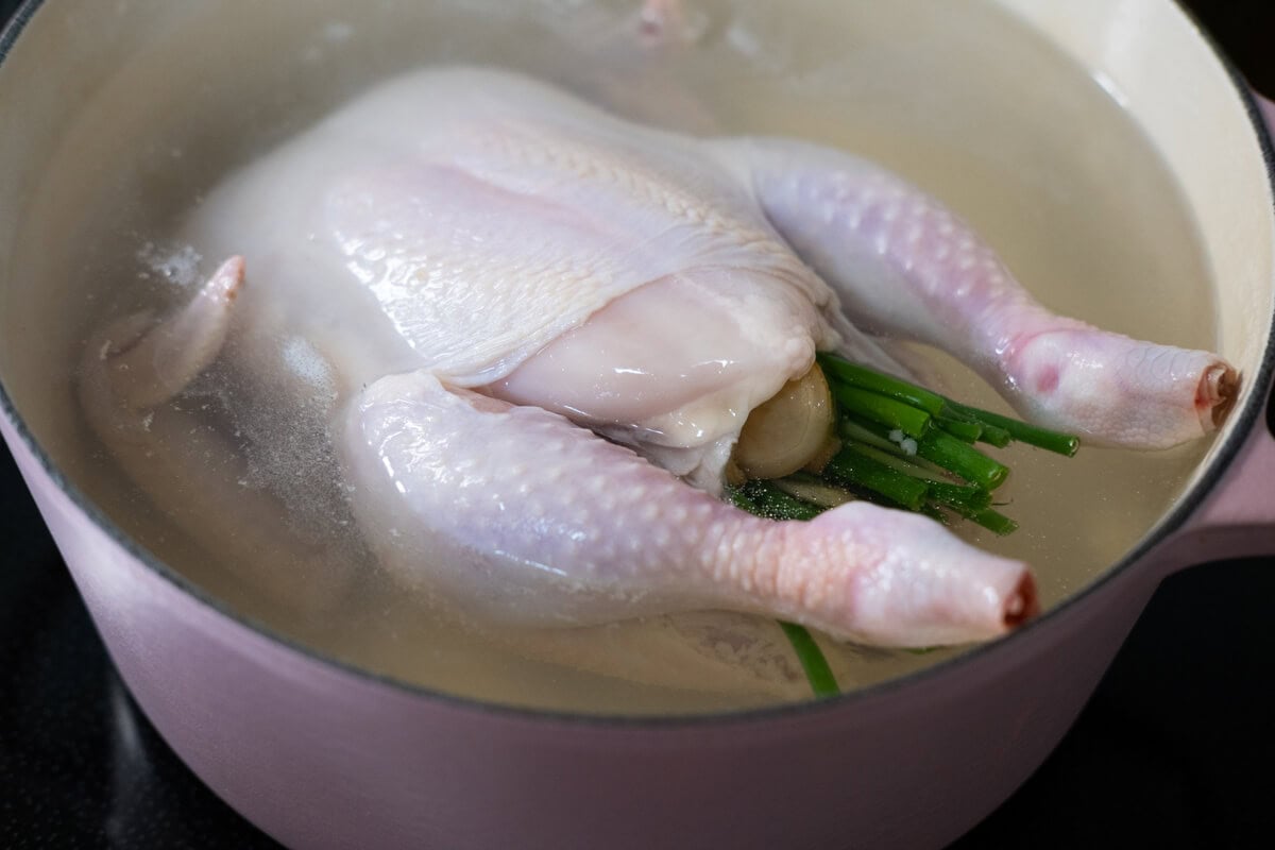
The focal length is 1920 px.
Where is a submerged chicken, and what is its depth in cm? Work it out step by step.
Position in the image: (608, 355)
Endpoints: (108, 327), (1197, 435)
Size in pixels = sqrt((1197 - 108)**2 + (435 - 327)**2) = 1094 px
True size ~ 23.5 cm
Depth = focal length * true size / size in pixels = 1920 * 23.5 / 1094 = 41.2 cm
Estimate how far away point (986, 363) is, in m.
0.426
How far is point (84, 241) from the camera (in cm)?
44.6
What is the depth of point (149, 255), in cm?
45.4
